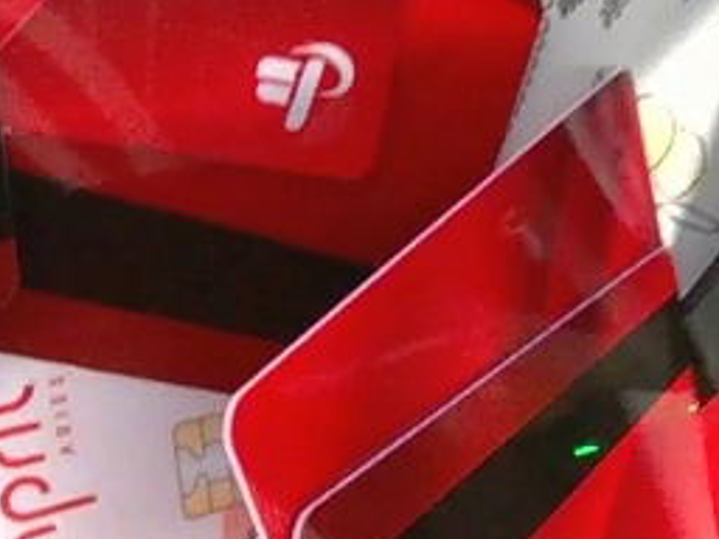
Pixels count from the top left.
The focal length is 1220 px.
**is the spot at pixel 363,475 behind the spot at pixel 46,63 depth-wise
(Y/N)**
Y

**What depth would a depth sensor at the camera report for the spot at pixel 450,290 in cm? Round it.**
14

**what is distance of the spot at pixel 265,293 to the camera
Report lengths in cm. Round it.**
13

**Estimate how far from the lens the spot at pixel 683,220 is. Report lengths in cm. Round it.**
16

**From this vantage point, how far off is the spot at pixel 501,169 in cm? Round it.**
15

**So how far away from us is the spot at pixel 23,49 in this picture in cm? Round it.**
12

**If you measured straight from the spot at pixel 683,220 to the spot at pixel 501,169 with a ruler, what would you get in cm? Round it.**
3

